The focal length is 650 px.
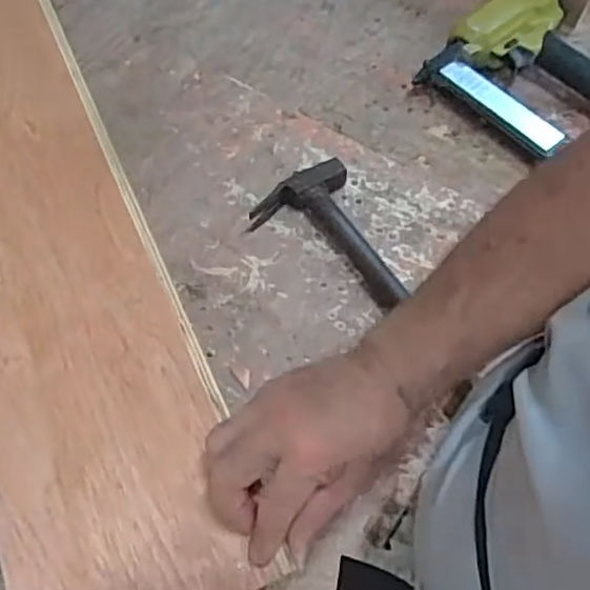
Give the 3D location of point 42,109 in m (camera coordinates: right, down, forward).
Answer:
(-0.230, -0.168, 0.560)

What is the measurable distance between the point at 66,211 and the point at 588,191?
14.93 inches

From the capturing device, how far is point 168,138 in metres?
0.763

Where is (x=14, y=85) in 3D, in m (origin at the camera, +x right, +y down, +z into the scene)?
(-0.267, -0.198, 0.580)

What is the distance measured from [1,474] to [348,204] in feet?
1.494

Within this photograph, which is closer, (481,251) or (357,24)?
(481,251)

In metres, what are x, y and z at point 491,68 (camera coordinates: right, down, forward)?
(0.243, -0.283, 0.814)

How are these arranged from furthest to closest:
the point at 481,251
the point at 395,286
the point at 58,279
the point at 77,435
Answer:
the point at 395,286 → the point at 58,279 → the point at 77,435 → the point at 481,251

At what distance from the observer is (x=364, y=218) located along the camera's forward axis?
2.390ft

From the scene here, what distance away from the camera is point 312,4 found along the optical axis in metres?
0.889

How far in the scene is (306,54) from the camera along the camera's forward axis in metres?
0.837

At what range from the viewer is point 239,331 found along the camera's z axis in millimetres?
656

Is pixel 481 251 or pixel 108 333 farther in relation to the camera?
pixel 108 333

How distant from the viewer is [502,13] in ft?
2.653

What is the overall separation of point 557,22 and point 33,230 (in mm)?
707

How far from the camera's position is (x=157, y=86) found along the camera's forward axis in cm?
80.0

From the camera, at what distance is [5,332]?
1.536 feet

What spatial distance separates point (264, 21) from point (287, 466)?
66.9 cm

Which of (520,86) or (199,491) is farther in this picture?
(520,86)

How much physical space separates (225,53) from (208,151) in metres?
0.169

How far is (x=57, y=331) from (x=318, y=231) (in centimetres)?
32.9

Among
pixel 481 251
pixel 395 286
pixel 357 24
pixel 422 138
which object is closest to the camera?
pixel 481 251

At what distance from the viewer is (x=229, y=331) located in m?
0.655
